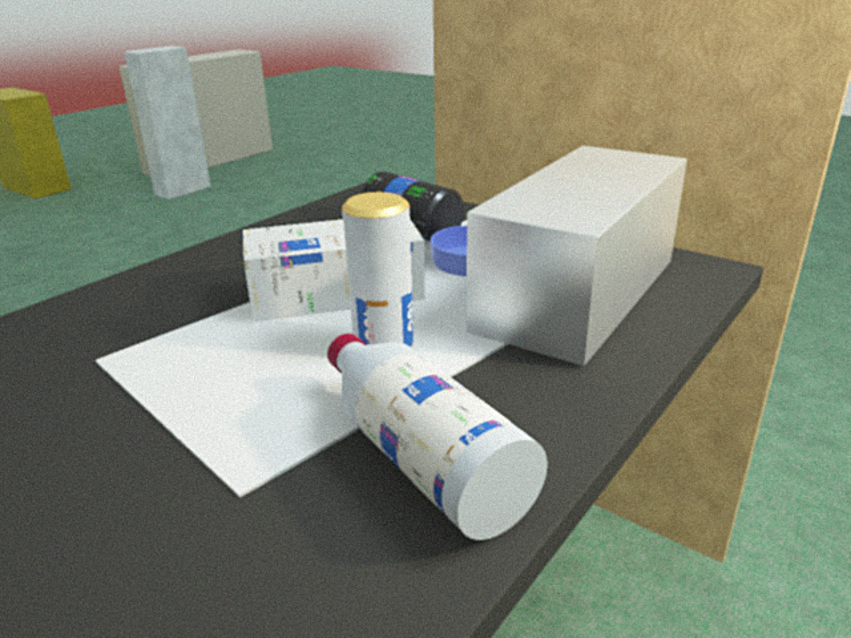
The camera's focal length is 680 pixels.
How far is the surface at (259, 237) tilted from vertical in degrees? 90
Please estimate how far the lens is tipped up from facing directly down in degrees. 62
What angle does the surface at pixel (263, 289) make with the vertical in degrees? 0
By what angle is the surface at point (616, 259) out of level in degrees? 90
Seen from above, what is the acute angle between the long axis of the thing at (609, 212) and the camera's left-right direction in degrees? 57
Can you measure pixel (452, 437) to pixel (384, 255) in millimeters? 194
